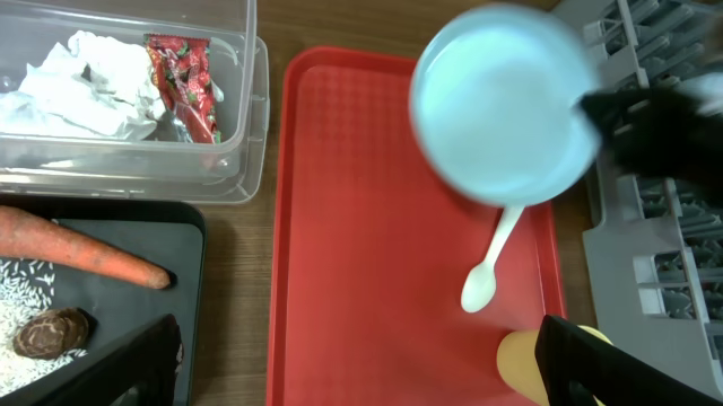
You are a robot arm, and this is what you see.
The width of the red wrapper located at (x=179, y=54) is 5cm.
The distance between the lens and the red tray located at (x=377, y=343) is 34cm.
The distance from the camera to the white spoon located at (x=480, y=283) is 38cm.
